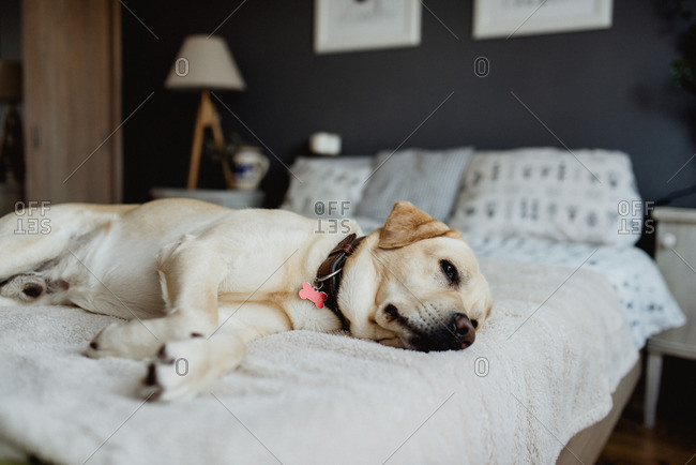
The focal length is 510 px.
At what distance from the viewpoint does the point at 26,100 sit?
12.4ft

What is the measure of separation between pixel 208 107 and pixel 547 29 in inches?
102

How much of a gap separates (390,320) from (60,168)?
3.76 metres

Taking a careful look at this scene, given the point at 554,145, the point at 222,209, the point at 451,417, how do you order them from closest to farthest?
the point at 451,417
the point at 222,209
the point at 554,145

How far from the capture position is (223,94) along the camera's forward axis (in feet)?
14.5

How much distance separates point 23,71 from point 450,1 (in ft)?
10.4

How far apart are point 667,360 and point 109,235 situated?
9.59 feet

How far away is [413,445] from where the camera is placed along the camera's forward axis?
78cm

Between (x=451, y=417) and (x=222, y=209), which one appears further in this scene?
(x=222, y=209)

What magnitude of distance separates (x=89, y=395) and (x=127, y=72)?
4.96 metres

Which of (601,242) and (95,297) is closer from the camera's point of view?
(95,297)

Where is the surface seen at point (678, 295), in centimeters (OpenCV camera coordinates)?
(158, 30, 242)

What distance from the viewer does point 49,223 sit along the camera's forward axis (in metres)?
1.47

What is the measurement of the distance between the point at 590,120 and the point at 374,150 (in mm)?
1482

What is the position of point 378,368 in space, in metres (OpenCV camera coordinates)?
(0.06, 0.24, 0.91)

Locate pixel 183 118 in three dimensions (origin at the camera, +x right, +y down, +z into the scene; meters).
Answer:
(-1.54, -1.07, 4.73)

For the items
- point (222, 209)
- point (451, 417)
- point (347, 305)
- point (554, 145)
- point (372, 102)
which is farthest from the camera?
point (372, 102)

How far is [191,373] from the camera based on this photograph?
77 cm

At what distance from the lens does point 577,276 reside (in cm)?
181

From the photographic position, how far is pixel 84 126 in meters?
4.23

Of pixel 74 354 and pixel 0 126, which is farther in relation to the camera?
pixel 0 126

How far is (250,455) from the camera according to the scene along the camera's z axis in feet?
2.07

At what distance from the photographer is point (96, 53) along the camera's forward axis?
14.1 feet
